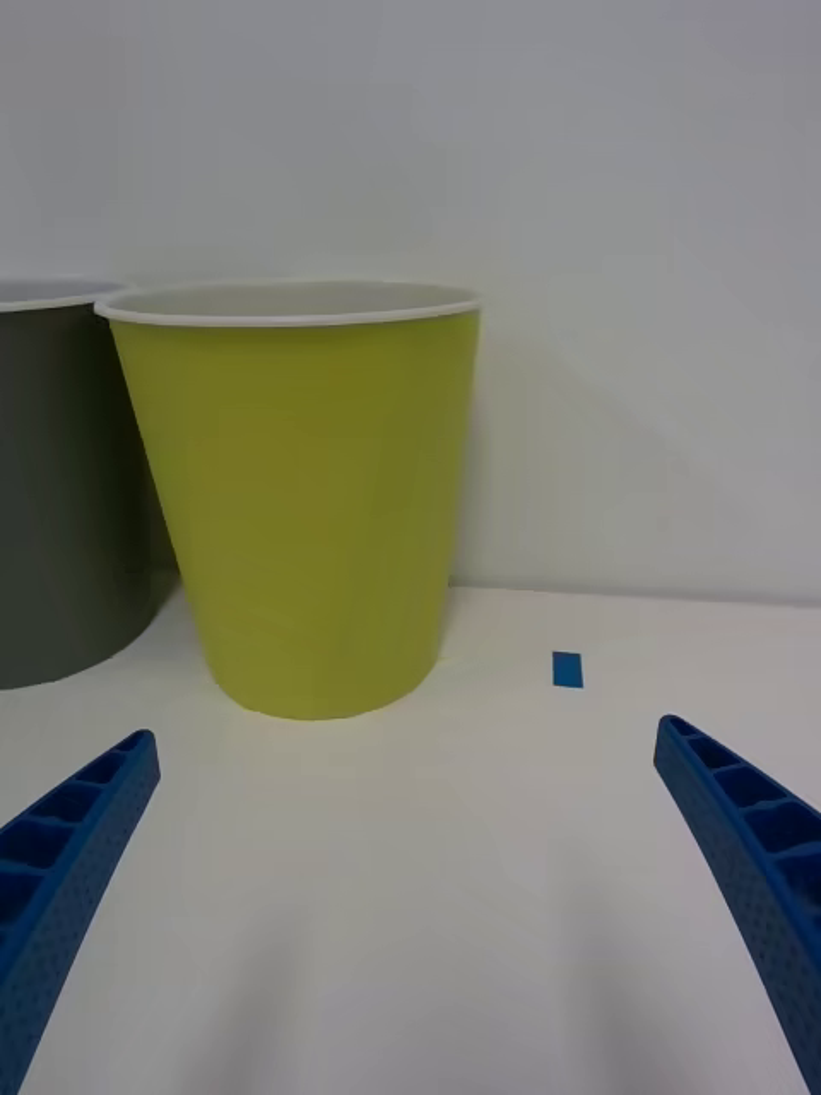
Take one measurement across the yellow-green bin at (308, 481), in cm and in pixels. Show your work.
Actual size: about 28.2 cm
Opposite edges: (288, 283), (288, 716)
Size in the image = 716 - 283 = 433 px
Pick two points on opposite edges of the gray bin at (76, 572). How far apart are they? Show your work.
Actual size: about 27.2 cm
Opposite edges: (76, 283), (76, 671)
Size in the image = 671 - 283 = 388 px
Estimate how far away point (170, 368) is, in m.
0.296
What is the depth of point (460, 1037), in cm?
24.2
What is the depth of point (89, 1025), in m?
0.245
